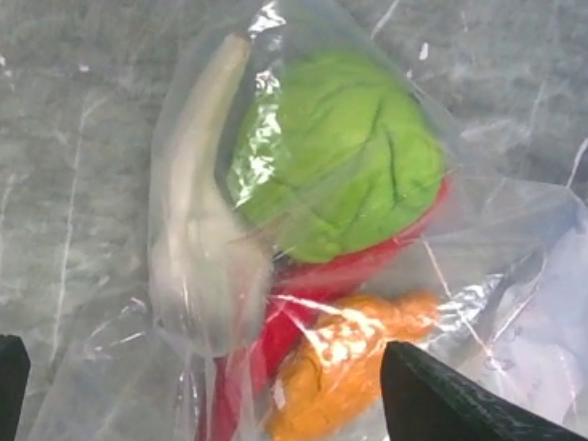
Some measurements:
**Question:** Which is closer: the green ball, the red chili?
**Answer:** The green ball.

